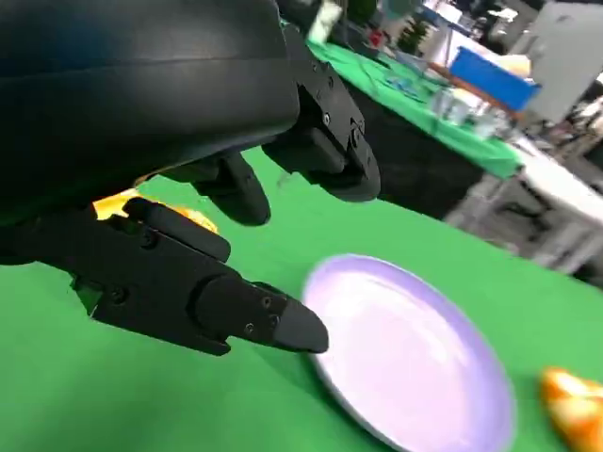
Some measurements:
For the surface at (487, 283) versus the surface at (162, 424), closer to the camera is the surface at (162, 424).
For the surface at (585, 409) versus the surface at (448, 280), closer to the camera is the surface at (585, 409).
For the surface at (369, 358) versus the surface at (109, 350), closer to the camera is the surface at (109, 350).
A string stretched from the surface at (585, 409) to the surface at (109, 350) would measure 39.2 cm.
